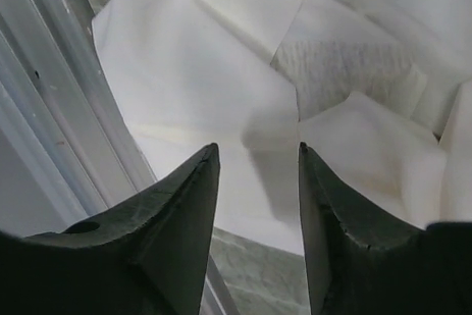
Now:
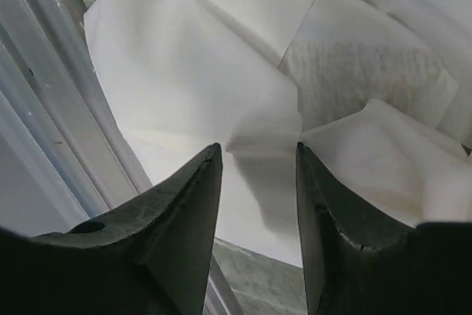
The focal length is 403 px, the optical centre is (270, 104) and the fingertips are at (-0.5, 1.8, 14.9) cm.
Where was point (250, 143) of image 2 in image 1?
[248, 135]
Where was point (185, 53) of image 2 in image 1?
[187, 54]
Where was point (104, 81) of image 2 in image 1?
[110, 80]
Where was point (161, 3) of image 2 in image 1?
[166, 9]
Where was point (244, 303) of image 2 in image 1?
[236, 297]
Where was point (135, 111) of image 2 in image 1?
[140, 107]
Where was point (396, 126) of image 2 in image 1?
[375, 116]
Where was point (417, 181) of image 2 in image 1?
[395, 165]
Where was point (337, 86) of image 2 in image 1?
[323, 80]
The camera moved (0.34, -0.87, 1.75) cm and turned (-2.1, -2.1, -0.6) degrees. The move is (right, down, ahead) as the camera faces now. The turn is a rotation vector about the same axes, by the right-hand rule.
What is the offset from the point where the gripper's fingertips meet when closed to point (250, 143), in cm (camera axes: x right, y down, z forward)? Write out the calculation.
In image 1: (248, 135)
Lens distortion: small
With the camera's turn undone = (248, 135) rotated by (2.1, 2.1, 0.6) degrees = (263, 120)
Disparity in y = 120 - 143 = -23 px
Pixels from centre = 120 - 104 = 16 px
Depth = (focal length × move down - pixels from centre × move ahead) / disparity = (403 × (-0.87) - 16 × 1.75) / (-23) = (-350.61 - 28) / (-23) = -378.61 / (-23) = 16.5 cm
Right of the camera = (x - centre x) × depth / focal length = (250 - 270) × 16.5 / 403 = -0.8 cm
Down from the camera = (y - centre y) × depth / focal length = (143 - 104) × 16.5 / 403 = 1.6 cm
From the fingertips = (right, down, depth) - fingertips = (-0.8, 1.6, 16.5) - (-0.5, 1.8, 14.9) = (-0.3, -0.2, 1.6) cm
Is that point where the fingertips would close? maybe
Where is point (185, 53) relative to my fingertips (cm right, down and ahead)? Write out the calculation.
In image 1: (187, 54)
Lens distortion: small
With the camera's turn undone = (187, 54) rotated by (2.1, 2.1, 0.6) degrees = (202, 39)
Disparity in x = 202 - 185 = 17 px
Pixels from centre = 202 - 270 = -68 px
Depth = (focal length × move right - pixels from centre × move ahead) / disparity = (403 × 0.34 - (-68) × 1.75) / 17 = (137.02 - (-119)) / 17 = 256.02 / 17 = 15.1 cm
Right of the camera = (x - centre x) × depth / focal length = (185 - 270) × 15.1 / 403 = -3.2 cm
Down from the camera = (y - centre y) × depth / focal length = (53 - 104) × 15.1 / 403 = -1.9 cm
From the fingertips = (right, down, depth) - fingertips = (-3.2, -1.9, 15.1) - (-0.5, 1.8, 14.9) = (-2.7, -3.7, 0.2) cm
Is that point where the fingertips would close? no
